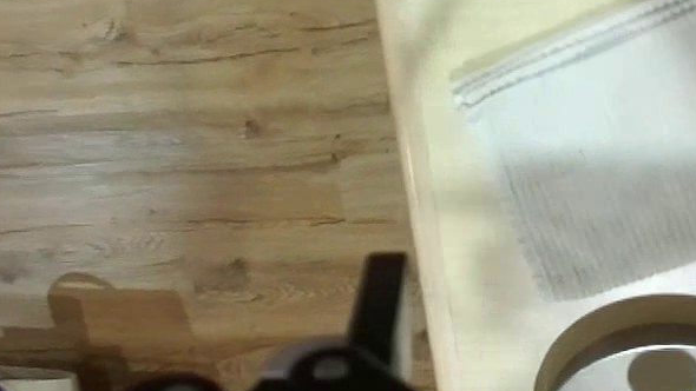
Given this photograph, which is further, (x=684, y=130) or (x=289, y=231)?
(x=289, y=231)

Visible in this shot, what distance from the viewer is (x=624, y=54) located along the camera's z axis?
0.519 meters

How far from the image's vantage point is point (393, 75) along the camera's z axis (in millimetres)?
589

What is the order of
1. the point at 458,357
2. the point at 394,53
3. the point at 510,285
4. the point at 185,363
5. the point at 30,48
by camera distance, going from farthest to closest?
the point at 185,363 > the point at 30,48 > the point at 458,357 > the point at 510,285 > the point at 394,53

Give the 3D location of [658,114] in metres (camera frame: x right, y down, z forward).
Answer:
(0.197, -0.052, 0.529)

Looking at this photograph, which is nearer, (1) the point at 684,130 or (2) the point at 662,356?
(1) the point at 684,130

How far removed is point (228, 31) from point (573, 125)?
1085mm

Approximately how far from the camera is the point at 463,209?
2.012 ft

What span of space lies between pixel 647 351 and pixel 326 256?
1137mm

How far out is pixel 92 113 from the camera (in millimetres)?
1709

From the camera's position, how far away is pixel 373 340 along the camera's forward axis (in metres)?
0.127

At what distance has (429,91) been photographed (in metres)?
0.581

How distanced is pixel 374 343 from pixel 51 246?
6.118ft

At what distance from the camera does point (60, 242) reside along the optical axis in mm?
1878

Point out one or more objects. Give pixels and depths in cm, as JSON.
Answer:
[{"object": "cloth", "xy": [634, 140], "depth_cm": 54.1}]

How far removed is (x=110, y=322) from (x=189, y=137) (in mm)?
511

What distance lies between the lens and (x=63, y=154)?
1772mm

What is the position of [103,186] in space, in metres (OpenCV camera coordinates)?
(-0.466, -0.017, 1.784)
